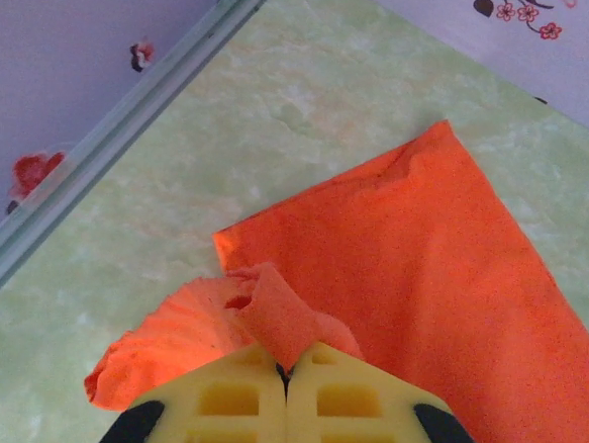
**I'm checking: the surface at (129, 172) further than 0.8 meters from the camera?**
no

**I'm checking: the surface at (85, 99) further than 0.3 meters from the camera?**
yes

**I'm checking: the surface at (283, 357) further than 0.1 meters from the camera?**
no

**I'm checking: the surface at (171, 383) further than 0.046 meters from the camera?**
yes

**I'm checking: the surface at (43, 137) further than 0.7 meters from the camera?**
no

